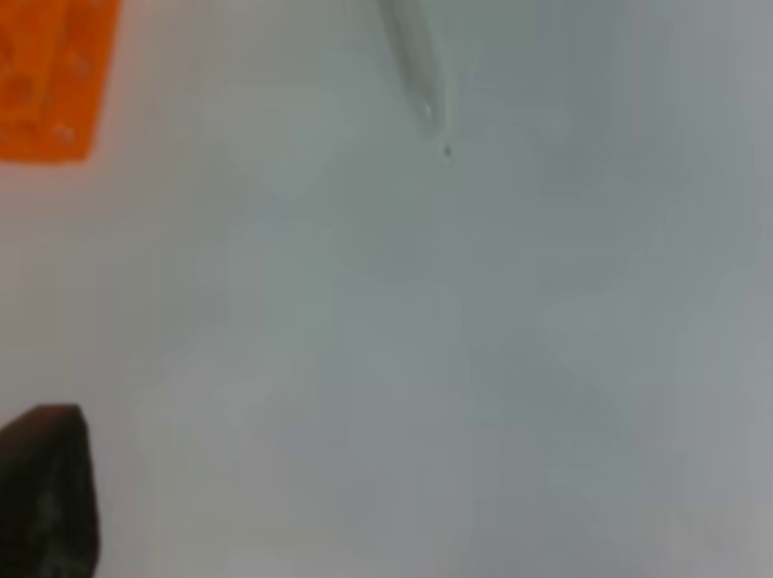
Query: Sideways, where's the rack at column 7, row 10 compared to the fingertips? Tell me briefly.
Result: 0.180 m to the left.
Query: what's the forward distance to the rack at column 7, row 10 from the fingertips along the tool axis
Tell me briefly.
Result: About 0.314 m.
